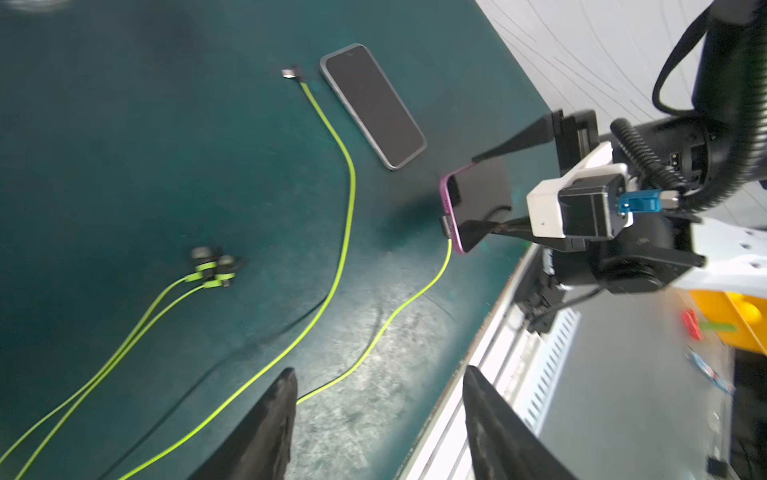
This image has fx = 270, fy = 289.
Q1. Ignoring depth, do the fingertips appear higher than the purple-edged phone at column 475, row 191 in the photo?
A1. No.

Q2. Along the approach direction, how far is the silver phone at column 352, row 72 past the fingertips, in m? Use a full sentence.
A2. The forward distance from the fingertips along the tool axis to the silver phone at column 352, row 72 is 0.317 metres.

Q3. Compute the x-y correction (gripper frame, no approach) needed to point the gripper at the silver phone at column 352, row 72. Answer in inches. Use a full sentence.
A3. It's 1.3 inches left and 4.0 inches up in the gripper's frame.

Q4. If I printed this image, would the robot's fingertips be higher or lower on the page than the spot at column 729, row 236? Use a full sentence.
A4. The robot's fingertips are lower in the image.

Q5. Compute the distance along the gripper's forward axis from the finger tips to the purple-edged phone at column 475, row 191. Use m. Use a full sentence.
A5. In the gripper's forward direction, the gap from the tips to the purple-edged phone at column 475, row 191 measures 0.203 metres.

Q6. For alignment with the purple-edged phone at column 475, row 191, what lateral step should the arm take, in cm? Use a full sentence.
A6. Laterally, the purple-edged phone at column 475, row 191 lies away from the gripper tips by 9.9 centimetres right.

